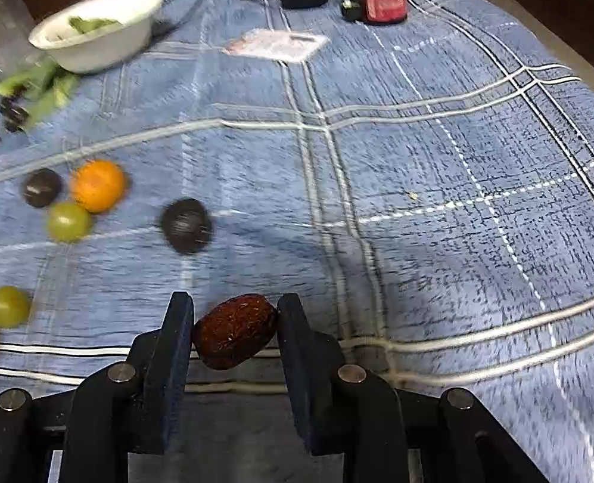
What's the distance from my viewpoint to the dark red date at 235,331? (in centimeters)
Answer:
11.3
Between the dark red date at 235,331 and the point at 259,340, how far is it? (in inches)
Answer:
0.3
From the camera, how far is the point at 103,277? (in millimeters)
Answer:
168
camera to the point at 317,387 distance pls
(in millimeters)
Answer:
78
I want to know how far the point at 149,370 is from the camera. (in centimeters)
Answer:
7.7
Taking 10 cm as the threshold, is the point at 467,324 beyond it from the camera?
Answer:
Yes
